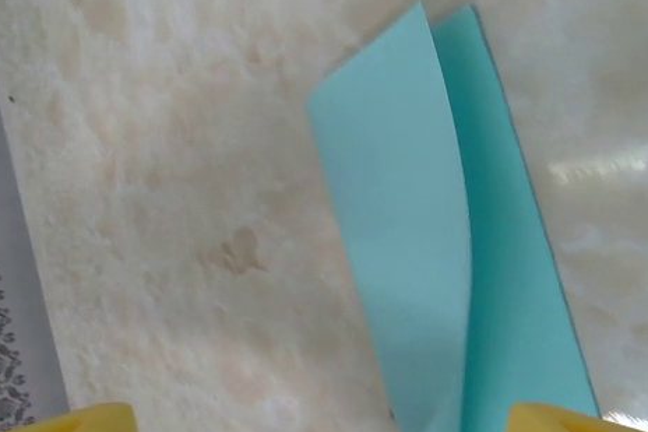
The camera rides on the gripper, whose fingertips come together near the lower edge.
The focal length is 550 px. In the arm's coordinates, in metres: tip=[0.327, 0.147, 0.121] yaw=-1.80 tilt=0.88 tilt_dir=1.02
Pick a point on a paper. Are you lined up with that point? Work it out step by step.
Paper: pixel (416, 139)
Where the gripper would land if lowered vertically: (600, 285)
Error right in the image: about -0.071 m
Error up in the image: about 0.041 m
Image right, in the arm's axes = (cos(yaw), sin(yaw)) = (cos(-1.80), sin(-1.80)) = (-0.227, -0.974)
Image up, in the arm's axes = (-sin(yaw), cos(yaw)) = (0.974, -0.227)
Move = error right * image right + error up * image up = -0.071 * (-0.227, -0.974) + 0.041 * (0.974, -0.227) = (0.056, 0.060) m
New position = tip + move = (0.327, 0.147) + (0.056, 0.060) = (0.383, 0.207) m
Length of the move = sqrt(0.056^2 + 0.060^2) = 0.082 m
Lined up (within 0.02 m)? 0.082 >= 0.02, so no
